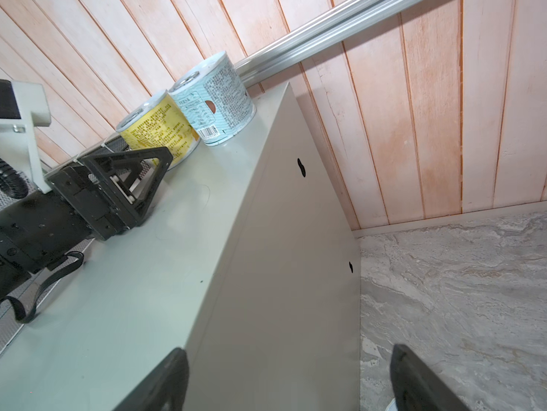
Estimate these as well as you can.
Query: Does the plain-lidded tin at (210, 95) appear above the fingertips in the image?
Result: Yes.
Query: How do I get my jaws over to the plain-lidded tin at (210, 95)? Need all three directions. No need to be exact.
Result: 7 cm left, 8 cm up and 21 cm forward, relative to the hand.
